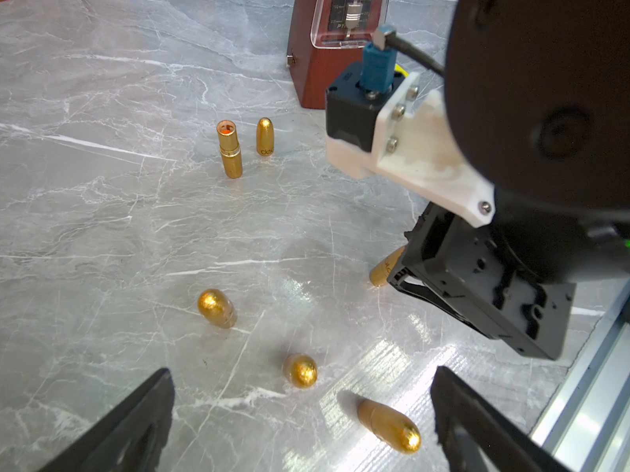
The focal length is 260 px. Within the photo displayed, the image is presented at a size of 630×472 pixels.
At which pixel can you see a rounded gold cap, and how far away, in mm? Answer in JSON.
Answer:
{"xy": [266, 136], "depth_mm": 268}

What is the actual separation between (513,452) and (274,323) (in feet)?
0.601

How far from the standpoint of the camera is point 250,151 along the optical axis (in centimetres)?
28.8

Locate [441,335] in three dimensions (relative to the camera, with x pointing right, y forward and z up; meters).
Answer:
(0.114, 0.247, -0.084)

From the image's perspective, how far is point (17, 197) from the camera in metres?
0.230

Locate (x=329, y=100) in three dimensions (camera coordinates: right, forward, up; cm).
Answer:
(0.7, 12.9, 6.3)

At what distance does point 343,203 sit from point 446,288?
6.65 inches

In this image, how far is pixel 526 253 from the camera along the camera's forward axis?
119 millimetres

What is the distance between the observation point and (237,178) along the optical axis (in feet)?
0.897

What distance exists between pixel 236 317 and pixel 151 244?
0.101 metres

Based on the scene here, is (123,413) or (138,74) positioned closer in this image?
(123,413)

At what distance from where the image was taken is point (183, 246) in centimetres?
23.8

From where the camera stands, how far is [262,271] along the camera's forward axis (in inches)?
9.54

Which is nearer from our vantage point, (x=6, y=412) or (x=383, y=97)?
(x=383, y=97)

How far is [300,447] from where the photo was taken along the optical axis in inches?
7.84

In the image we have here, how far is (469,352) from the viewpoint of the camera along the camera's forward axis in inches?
9.68

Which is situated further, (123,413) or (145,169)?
(145,169)
